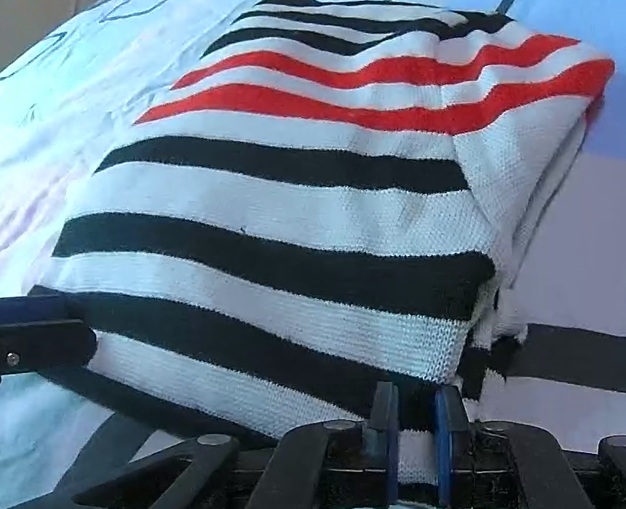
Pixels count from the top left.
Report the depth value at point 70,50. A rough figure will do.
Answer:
604mm
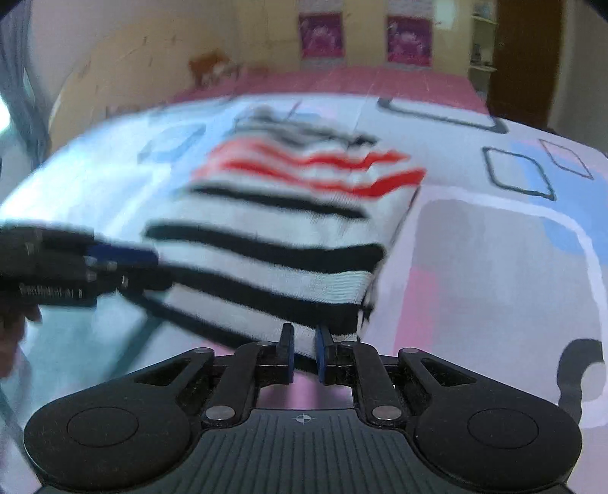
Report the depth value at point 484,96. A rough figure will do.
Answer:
2081mm
